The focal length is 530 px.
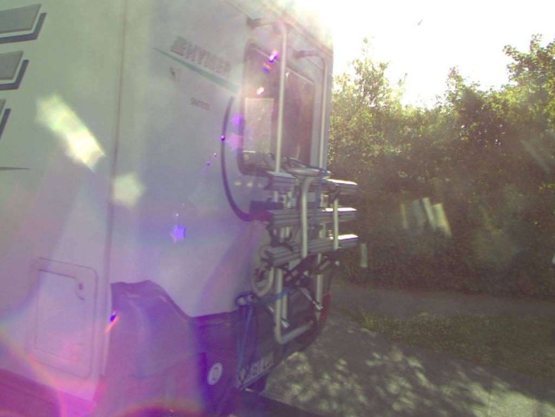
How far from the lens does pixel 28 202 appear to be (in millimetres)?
1983

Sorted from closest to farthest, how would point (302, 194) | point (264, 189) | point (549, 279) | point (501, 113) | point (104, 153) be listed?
point (104, 153), point (302, 194), point (264, 189), point (549, 279), point (501, 113)

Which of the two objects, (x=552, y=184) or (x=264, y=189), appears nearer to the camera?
(x=264, y=189)

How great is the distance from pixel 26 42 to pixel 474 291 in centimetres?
839

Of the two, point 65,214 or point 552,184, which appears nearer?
point 65,214

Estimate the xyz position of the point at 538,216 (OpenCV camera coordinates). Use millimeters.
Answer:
(4103, 118, 9375)

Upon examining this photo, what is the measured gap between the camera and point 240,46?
237 cm

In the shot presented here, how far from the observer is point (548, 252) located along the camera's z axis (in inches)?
400

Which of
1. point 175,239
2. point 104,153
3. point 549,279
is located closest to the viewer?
point 104,153

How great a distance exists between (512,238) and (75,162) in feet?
30.3

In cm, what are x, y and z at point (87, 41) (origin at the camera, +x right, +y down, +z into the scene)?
(-70, -59, 187)

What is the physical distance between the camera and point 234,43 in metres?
2.35

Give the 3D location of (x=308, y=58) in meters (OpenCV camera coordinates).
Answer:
(0.16, -0.79, 2.97)

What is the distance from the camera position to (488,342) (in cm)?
619

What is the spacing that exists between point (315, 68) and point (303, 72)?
184mm

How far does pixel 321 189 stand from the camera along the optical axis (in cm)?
257

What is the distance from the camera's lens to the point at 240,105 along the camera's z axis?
2431 millimetres

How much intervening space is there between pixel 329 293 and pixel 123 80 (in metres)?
2.12

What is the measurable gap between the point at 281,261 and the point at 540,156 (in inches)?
373

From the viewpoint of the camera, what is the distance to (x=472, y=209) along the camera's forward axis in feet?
33.8

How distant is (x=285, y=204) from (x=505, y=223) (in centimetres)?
877

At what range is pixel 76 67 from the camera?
1.89 m

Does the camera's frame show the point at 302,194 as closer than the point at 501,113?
Yes
